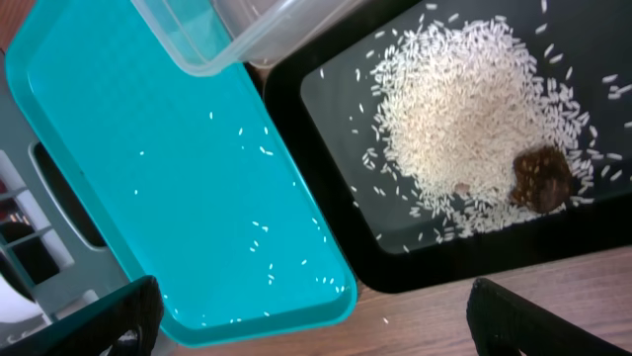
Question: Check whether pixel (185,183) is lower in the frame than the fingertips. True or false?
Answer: False.

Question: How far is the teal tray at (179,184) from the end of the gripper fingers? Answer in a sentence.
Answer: It measures 28.4 centimeters.

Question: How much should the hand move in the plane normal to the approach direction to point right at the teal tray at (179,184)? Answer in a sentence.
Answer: Aligning the claw with the teal tray at (179,184) in the gripper frame takes 14.4 centimeters left and 7.7 centimeters down.

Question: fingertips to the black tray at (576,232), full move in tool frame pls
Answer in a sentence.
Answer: Go 17.3 centimeters right, 4.9 centimeters down and 10.5 centimeters forward.

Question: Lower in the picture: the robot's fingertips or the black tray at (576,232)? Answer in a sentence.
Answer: The robot's fingertips are lower in the picture.

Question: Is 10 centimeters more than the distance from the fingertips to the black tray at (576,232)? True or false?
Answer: False.

